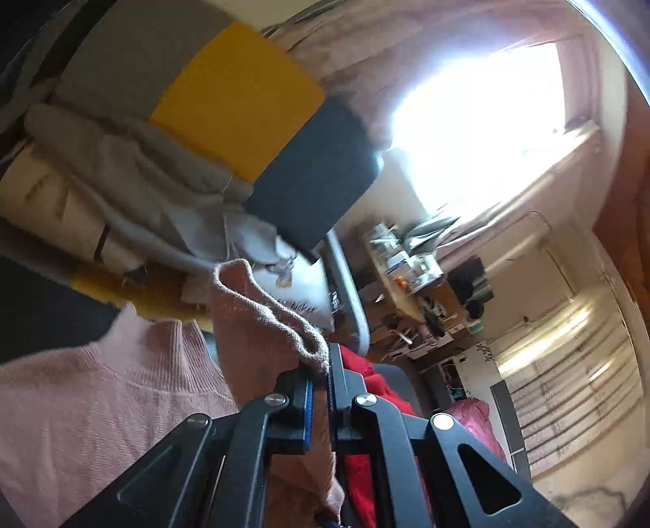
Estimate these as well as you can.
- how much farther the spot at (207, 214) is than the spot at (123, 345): 308 mm
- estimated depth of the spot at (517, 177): 1140 mm
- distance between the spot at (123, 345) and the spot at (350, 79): 815 mm
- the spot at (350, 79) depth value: 553 mm
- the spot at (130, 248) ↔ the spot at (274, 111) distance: 467 mm
